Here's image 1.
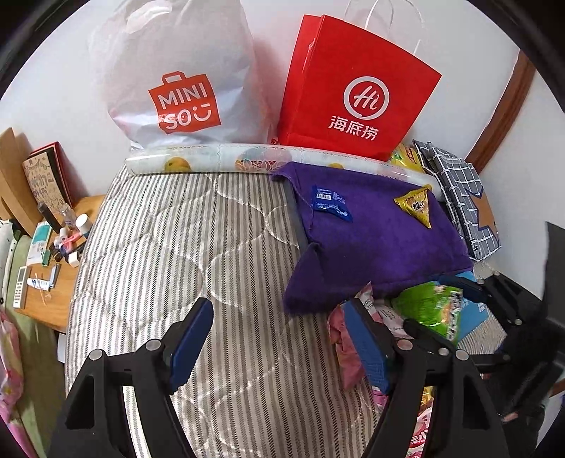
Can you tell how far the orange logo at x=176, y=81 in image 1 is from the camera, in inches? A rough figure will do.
8
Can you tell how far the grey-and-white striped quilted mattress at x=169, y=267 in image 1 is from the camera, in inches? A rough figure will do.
9
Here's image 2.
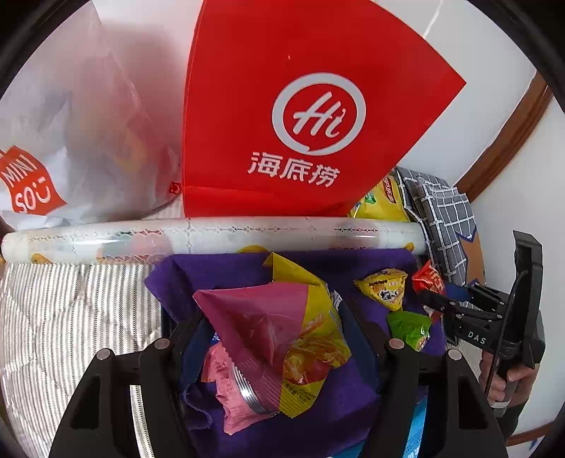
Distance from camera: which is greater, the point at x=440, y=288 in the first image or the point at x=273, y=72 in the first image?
point at x=273, y=72 in the first image
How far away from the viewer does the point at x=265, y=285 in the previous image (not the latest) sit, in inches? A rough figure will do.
9
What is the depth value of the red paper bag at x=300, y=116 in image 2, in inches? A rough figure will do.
6
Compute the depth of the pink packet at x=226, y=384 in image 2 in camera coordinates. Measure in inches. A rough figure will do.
5
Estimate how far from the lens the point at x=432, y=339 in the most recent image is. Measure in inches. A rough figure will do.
9
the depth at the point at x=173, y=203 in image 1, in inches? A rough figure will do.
11
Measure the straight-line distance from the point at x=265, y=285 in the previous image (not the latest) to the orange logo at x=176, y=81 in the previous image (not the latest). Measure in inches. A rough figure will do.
11
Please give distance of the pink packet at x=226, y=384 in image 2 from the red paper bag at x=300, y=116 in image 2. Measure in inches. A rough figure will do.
8
